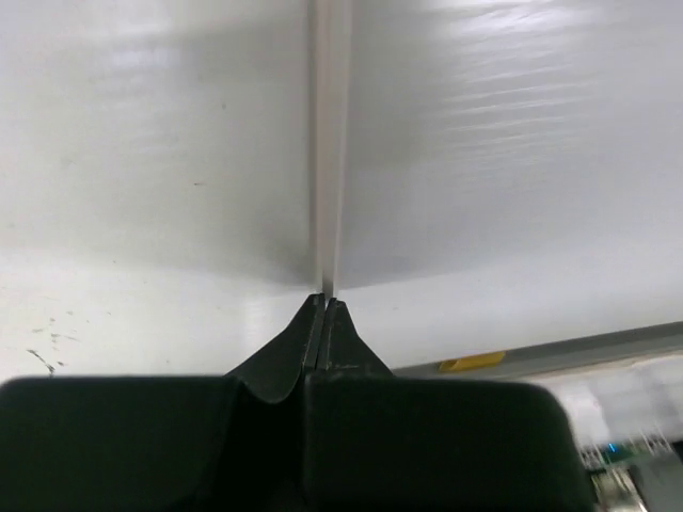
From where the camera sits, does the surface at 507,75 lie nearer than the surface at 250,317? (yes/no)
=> Yes
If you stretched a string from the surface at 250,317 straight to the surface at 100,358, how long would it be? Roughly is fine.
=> 72 mm
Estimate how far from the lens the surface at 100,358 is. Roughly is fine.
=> 182 mm
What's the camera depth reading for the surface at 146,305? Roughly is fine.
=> 152 mm
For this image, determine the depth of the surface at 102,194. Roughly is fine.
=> 106 mm
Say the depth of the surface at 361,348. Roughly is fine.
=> 96 mm
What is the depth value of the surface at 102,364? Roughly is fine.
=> 187 mm
